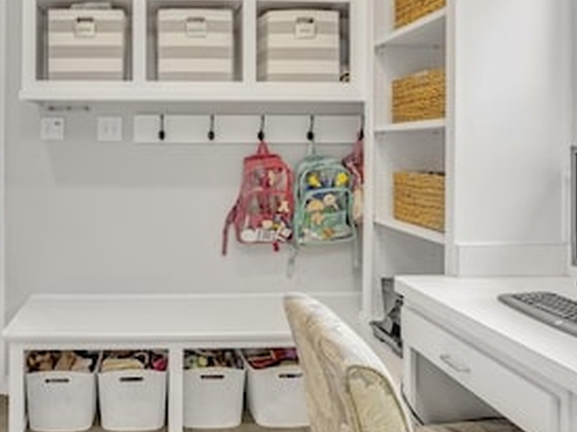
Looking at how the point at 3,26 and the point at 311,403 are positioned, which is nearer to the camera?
the point at 311,403

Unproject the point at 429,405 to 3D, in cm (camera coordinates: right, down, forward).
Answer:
(40, 56, 208)

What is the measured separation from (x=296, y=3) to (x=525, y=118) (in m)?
1.07

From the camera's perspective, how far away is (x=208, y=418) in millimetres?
2747

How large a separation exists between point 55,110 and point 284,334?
1.43 meters

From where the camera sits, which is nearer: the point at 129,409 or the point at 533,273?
the point at 533,273

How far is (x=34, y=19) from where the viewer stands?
2369mm

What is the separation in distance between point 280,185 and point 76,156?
0.96 meters

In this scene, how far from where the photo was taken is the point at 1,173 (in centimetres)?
281

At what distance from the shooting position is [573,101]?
2.07m

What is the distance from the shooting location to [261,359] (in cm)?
287

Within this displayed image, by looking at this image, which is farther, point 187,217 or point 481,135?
point 187,217

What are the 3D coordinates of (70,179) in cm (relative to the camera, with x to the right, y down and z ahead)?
(-103, -17, 288)

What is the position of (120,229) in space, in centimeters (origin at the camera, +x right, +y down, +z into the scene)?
(-80, 6, 295)

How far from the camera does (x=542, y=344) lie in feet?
4.77

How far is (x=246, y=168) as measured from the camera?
2.98 meters

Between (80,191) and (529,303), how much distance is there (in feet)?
6.48

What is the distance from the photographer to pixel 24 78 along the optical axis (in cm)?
239

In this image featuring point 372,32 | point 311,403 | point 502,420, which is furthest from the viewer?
point 372,32

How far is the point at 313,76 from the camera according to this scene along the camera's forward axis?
8.70 feet

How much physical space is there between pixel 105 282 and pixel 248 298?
681 millimetres

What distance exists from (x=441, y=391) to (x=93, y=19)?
182cm

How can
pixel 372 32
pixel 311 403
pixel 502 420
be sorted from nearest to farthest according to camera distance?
pixel 311 403
pixel 502 420
pixel 372 32
